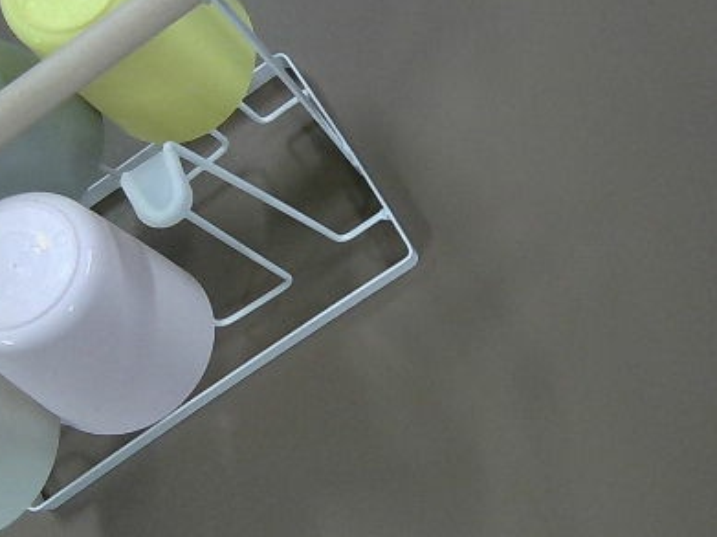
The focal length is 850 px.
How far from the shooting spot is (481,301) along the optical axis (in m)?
0.397

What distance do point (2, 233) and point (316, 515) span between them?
19.4cm

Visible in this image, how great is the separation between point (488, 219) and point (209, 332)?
145mm

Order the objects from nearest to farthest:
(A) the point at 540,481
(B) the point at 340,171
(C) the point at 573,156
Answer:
(A) the point at 540,481 → (C) the point at 573,156 → (B) the point at 340,171

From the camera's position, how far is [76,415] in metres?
0.319

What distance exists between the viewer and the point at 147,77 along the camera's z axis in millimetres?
324

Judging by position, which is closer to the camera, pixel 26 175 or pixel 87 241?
pixel 87 241

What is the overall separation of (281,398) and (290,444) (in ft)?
0.073

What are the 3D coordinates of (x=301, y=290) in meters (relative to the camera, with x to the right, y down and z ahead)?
(-0.028, 0.011, 0.421)

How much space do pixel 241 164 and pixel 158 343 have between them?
0.517ft

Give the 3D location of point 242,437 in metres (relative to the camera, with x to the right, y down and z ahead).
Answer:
(-0.055, 0.081, 0.414)

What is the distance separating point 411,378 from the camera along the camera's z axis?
0.398m

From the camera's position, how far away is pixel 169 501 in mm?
416

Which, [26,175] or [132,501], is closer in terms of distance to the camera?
[26,175]

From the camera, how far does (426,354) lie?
39.9 cm

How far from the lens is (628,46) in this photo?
0.406 m

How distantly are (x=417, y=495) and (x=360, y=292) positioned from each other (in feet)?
0.323

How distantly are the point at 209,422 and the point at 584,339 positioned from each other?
184 mm

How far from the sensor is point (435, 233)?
1.347 ft

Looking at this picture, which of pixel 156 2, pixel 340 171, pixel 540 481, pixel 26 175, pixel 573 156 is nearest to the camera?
pixel 156 2

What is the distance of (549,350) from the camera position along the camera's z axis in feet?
1.261

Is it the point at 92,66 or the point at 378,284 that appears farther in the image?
the point at 378,284

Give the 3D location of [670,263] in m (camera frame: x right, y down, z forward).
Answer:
(0.141, -0.003, 0.379)
